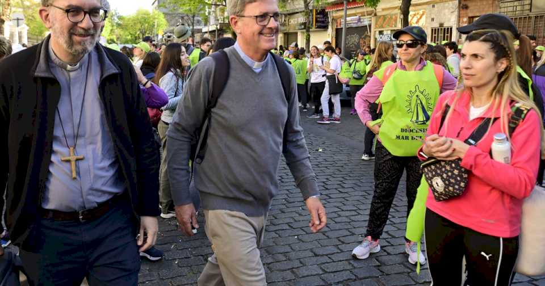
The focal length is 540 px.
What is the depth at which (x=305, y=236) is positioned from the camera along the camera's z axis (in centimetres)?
517

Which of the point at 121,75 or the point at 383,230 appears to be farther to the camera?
the point at 383,230

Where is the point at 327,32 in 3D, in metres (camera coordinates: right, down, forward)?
(3.72, -7.42, 36.31)

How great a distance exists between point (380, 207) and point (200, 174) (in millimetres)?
2204

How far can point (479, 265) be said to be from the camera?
2.72 meters

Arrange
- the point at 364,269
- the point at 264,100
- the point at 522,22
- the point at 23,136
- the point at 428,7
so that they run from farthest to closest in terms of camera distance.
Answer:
the point at 428,7, the point at 522,22, the point at 364,269, the point at 264,100, the point at 23,136

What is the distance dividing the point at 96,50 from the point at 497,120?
196cm

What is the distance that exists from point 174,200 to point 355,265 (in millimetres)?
2213

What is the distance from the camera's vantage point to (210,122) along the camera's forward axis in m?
2.76

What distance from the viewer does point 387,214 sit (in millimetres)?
4637

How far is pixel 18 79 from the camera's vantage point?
2.24 meters

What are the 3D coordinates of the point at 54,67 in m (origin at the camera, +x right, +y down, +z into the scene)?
(-0.94, -0.32, 2.33)

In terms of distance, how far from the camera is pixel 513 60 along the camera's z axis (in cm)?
279

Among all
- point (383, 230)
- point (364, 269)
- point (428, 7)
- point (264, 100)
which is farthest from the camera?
point (428, 7)

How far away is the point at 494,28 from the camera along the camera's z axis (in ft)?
10.0

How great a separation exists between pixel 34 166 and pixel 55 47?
1.70 ft

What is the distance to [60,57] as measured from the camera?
7.66 feet

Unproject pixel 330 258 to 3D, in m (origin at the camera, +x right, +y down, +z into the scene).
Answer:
(0.49, 0.99, 4.64)

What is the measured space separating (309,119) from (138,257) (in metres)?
11.7

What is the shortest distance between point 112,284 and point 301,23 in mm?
38762

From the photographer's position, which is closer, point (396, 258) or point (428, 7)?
point (396, 258)

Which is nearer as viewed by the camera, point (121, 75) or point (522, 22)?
point (121, 75)

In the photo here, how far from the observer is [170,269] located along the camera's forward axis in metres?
4.40
